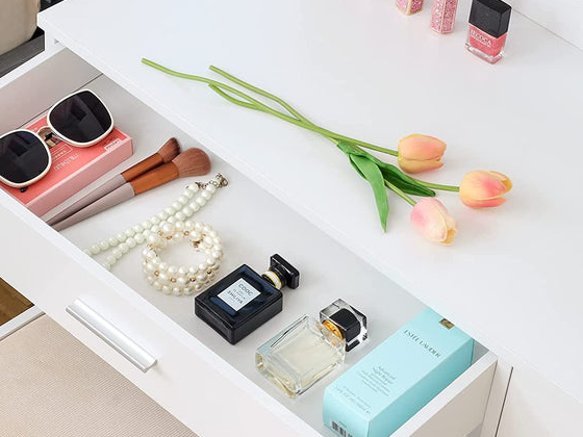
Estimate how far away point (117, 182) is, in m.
1.32
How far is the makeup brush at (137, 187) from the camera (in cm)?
131.5
